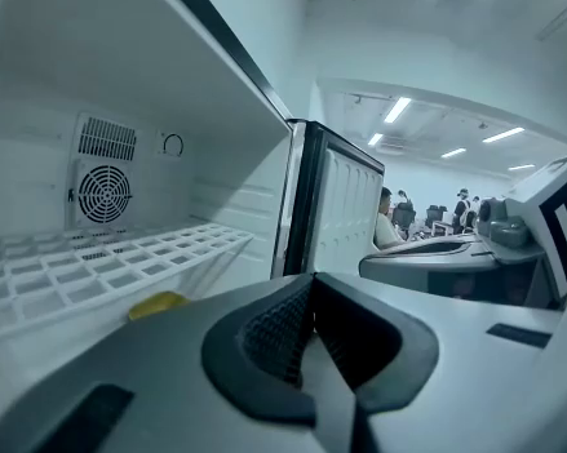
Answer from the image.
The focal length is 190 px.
the spot at (195, 83) distance to camera - 15.5 cm
depth of the spot at (269, 56) - 93.8 cm
distance between the spot at (459, 138) and the spot at (403, 205) - 215.8 cm
additional distance the spot at (459, 138) beyond the spot at (256, 298) - 305.7 cm
distance camera to the spot at (403, 205) - 397.1 cm
the spot at (198, 203) depth estimate - 39.1 cm
